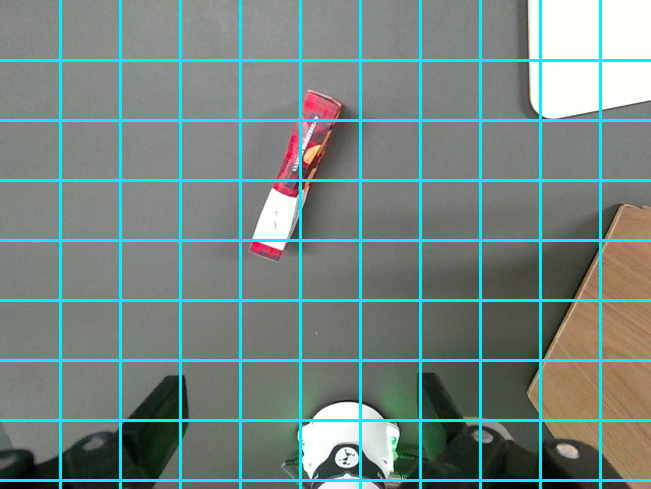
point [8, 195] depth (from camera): 600 millimeters
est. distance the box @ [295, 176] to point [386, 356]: 360 millimeters
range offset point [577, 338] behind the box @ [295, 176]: 104 millimeters
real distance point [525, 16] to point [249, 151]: 398 millimeters
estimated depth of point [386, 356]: 677 millimeters
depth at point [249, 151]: 565 millimeters
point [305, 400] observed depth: 716 millimeters
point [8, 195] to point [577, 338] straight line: 891 millimeters
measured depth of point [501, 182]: 567 millimeters
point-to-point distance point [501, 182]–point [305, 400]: 494 millimeters
